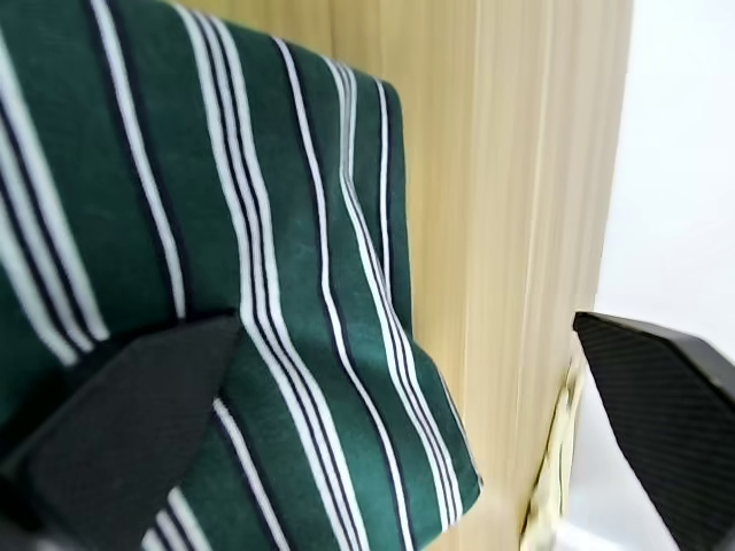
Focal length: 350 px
1. Find how much deeper pixel column 415, row 474 is than pixel column 315, row 431 in this image. Tell me briefly.
I'd say 2.6 cm.
2. How far from the camera would you say pixel column 207, row 420 is? Tell me briefly.
About 6.9 cm.
3. How much is the distance from pixel column 335, row 435 to pixel column 315, row 431? Tell me briefly.
They're about 0.7 cm apart.
4. I want to know how far pixel column 335, row 435 is from the camera. Tell me briefly.
Roughly 10.3 cm.
